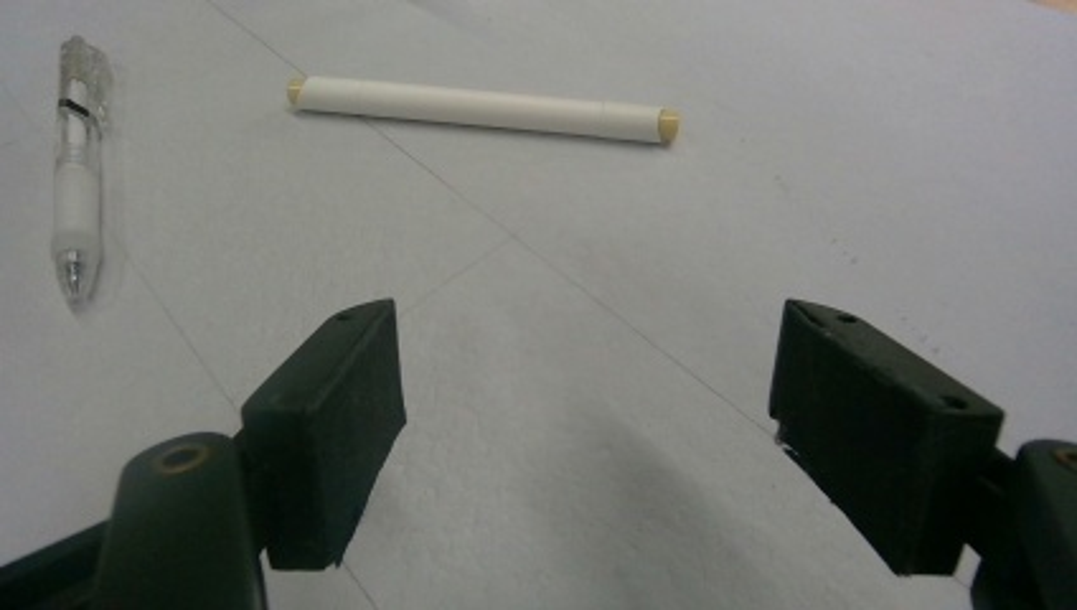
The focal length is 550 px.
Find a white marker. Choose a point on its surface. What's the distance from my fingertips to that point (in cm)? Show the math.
Where the fingertips would meet: pixel (581, 336), depth ≈ 11.2 cm
White marker: pixel (483, 108), depth ≈ 20.3 cm
Forward = object depth - fingertip depth = 20.3 - 11.2 = 9.1 cm
Right of the fingertips ≈ -2.9 cm
Down from the fingertips ≈ -7.9 cm
Total distance = sqrt(forward^2 + right^2 + down^2) = sqrt(9.1^2 + (-2.9)^2 + (-7.9)^2) = 12.4 cm
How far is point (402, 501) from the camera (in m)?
0.128
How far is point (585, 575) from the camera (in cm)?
11.9
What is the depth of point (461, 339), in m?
0.154
